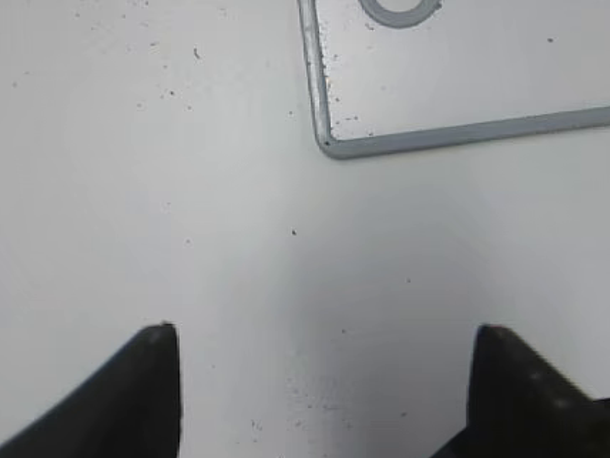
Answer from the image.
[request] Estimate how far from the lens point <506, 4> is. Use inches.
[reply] The depth is 12.4 in.
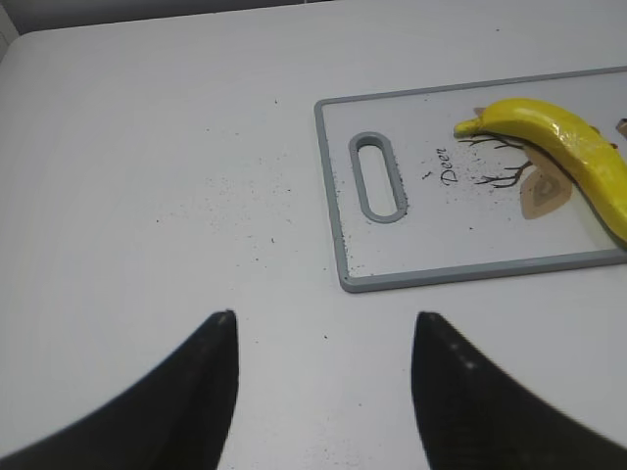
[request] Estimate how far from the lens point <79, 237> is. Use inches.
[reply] The depth is 16.3 in.
